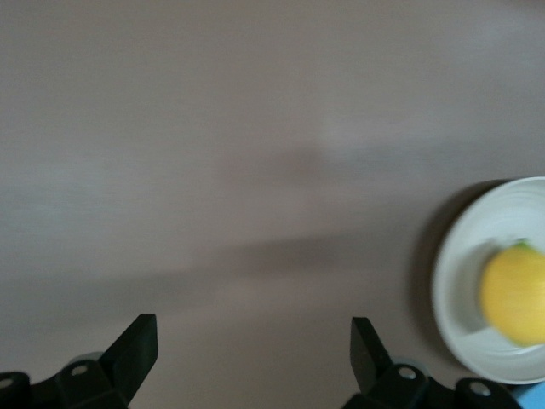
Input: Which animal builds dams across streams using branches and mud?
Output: The beaver
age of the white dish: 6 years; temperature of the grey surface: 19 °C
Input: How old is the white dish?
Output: 6 years
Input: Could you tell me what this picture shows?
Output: A robot gripper's dark jaws are at the bottom of the view over a plain greyish surface, with a yellow fruit that looks like a lemon in a white dish at the right.
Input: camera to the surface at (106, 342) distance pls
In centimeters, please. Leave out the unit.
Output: 28.0
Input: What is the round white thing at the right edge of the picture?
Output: A plate or shallow bowl
